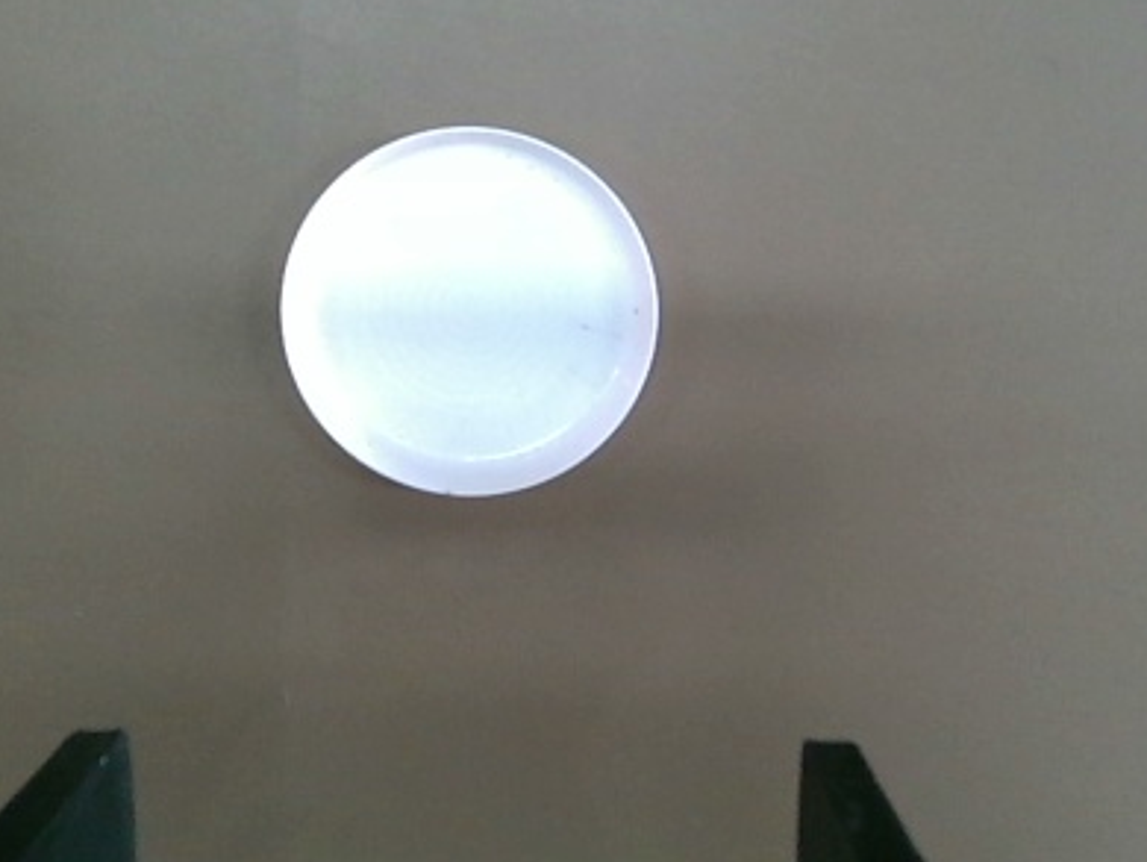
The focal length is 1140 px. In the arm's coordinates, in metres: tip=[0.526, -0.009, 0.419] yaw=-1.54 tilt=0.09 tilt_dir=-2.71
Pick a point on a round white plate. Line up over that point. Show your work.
Round white plate: pixel (469, 280)
Where the gripper would land: (492, 308)
Gap right in the picture ≈ -0.012 m
Gap up in the picture ≈ 0.014 m
Picture right, in the arm's axes = (cos(yaw), sin(yaw)) = (cos(-1.54), sin(-1.54)) = (0.031, -1.000)
Picture up, in the arm's axes = (-sin(yaw), cos(yaw)) = (1.000, 0.031)
Move = gap right × picture right + gap up × picture up = -0.012 × (0.031, -1.000) + 0.014 × (1.000, 0.031) = (0.014, 0.012) m
Goal = tip + move = (0.526, -0.009) + (0.014, 0.012) = (0.540, 0.003) m
Distance to move = √(0.014² + 0.012²) = 0.018 m
Lined up before the move (within 0.02 m)? 0.018 < 0.02, so yes
